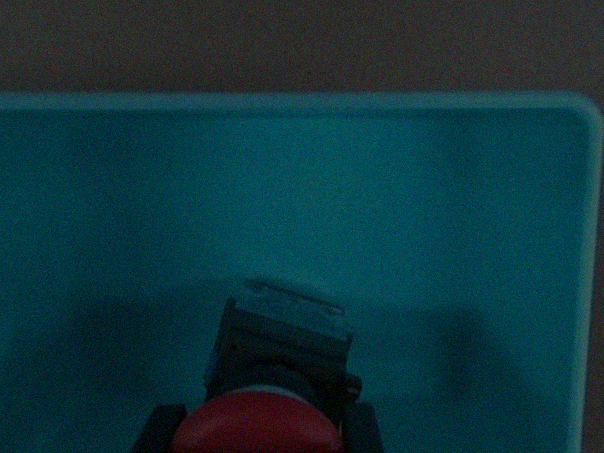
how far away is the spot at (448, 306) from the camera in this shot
20.9 cm.
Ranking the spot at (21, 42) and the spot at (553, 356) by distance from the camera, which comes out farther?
The spot at (21, 42).
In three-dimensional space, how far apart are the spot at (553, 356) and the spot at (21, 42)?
16.8 cm.
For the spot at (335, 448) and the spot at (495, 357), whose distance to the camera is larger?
The spot at (495, 357).
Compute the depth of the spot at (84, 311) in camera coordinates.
21.1 cm.
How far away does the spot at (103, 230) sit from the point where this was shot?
20.5 cm.
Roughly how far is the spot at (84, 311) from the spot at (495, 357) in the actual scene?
12.6 cm.
